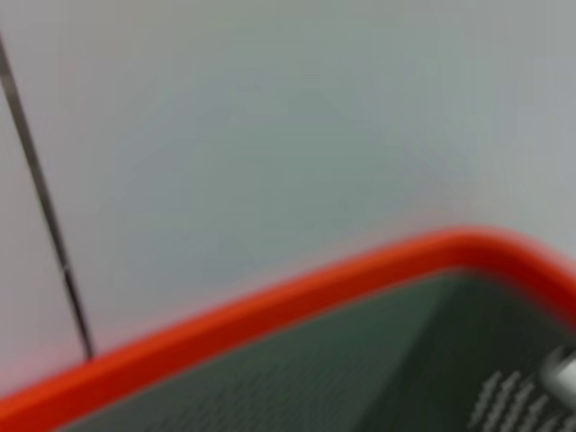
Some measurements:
Q: Pixel (526, 380) vs pixel (148, 385), which is nearer the lens? Reply in plain English.
A: Pixel (148, 385) is closest.
Q: Is pixel (571, 178) farther from the camera than pixel (163, 333), or is it the other way around? Reply in plain English.
A: Pixel (571, 178) lies farther out.
Q: Checking: how far is pixel (106, 286) from my camera right now? No need to be exact. Reply in plain English.
A: The depth is 9 inches.
Q: i need the depth for pixel (511, 386)
No need to be exact. Reply in plain English.
A: About 13 inches from the camera.
Q: Give me the depth of pixel (526, 325). No need to be exact. Reply in plain English.
A: Estimated at 12 inches.
Q: Report the point-to-point distance between pixel (526, 380) and pixel (163, 333). No need to be exact. Reply in plain English.
A: approx 8 inches
